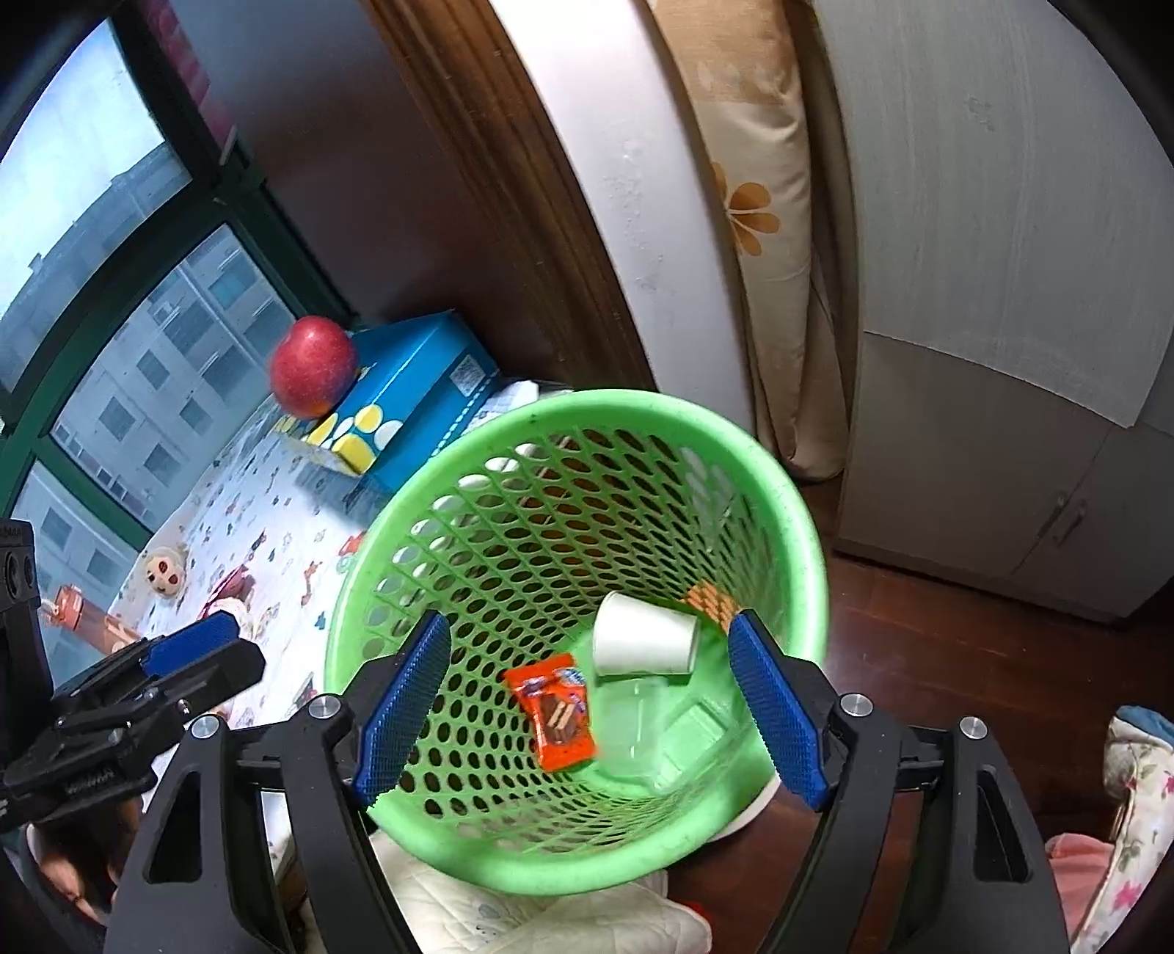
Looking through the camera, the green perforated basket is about 26 centimeters away.
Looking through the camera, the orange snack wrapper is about 36 centimeters away.
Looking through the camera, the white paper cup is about 36 centimeters away.
